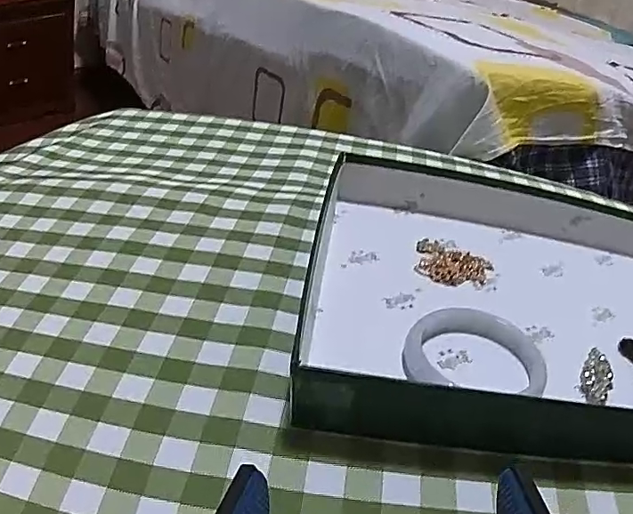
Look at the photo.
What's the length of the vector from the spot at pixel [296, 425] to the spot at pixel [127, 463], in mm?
69 millimetres
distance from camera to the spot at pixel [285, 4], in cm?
81.4 centimetres
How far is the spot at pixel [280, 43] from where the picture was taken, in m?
0.816 metres
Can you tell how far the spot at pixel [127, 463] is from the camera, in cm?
18.8 centimetres
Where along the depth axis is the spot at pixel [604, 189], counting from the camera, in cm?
67.7 centimetres
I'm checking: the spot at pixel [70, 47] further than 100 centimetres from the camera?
Yes
